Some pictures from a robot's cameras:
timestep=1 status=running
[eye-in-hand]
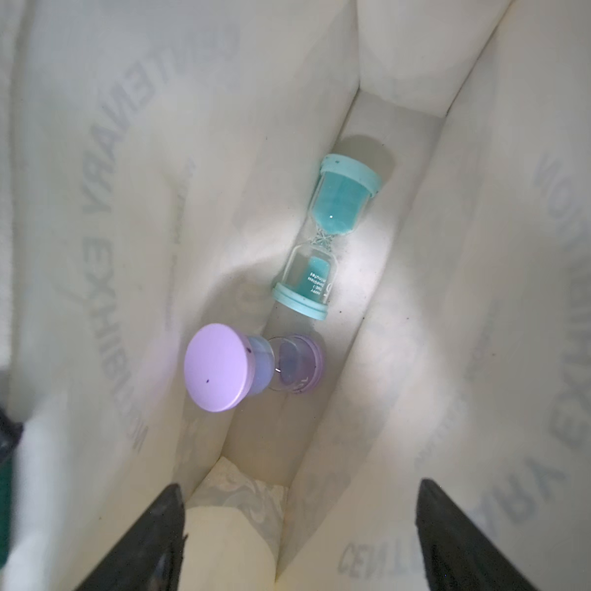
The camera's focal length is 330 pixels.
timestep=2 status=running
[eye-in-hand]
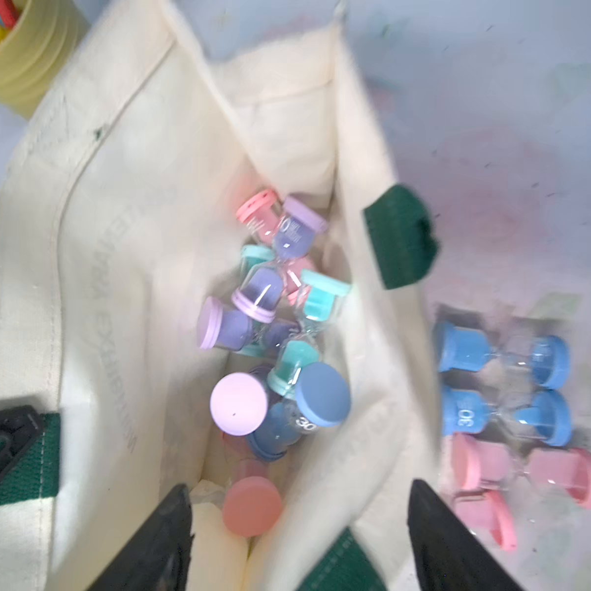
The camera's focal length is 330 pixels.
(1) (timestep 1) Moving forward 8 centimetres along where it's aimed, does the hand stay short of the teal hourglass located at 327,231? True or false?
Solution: true
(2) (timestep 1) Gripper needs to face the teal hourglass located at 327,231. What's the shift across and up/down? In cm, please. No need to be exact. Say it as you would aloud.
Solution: right by three centimetres, then up by two centimetres
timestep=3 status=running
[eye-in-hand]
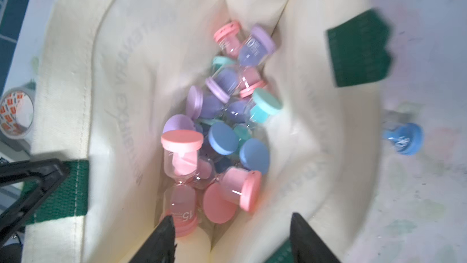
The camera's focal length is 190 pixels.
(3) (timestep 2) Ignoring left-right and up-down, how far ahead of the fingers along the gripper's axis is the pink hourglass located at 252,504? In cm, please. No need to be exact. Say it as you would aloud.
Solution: ten centimetres
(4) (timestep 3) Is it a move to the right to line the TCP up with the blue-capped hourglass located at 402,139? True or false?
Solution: true
